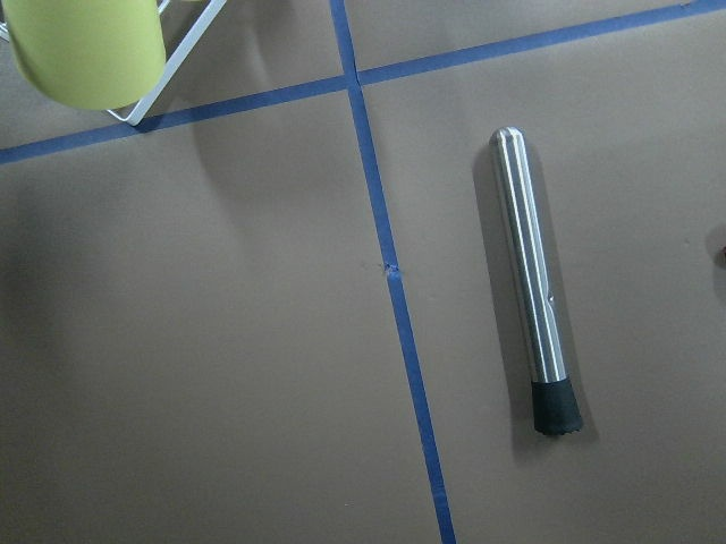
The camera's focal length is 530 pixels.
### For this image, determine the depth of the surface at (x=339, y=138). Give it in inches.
The depth is 14.4 inches.

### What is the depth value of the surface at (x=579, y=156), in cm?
Looks like 36.7 centimetres.

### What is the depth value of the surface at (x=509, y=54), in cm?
I'd say 36.3 centimetres.

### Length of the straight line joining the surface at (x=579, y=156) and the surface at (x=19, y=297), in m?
That's roughly 0.404 metres.

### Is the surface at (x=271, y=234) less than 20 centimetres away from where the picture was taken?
no

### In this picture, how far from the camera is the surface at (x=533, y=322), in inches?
The surface at (x=533, y=322) sits about 13.9 inches away.

